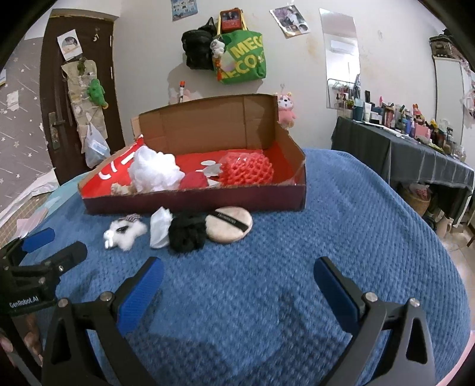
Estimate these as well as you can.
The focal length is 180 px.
A gripper closing on the black scrunchie needs an opening of about 0.038 m.
The z-distance from the camera to the white folded cloth is 0.192 m.
In camera coordinates, the cardboard box has a depth of 0.220 m.
The actual distance between the red knit ball at (193,181) and the cardboard box at (193,203) is close to 0.041 m.
Seen from the camera, the beige powder puff lies at a depth of 0.193 m.
Of the red knit ball and the bunny, the camera is closer to the bunny.
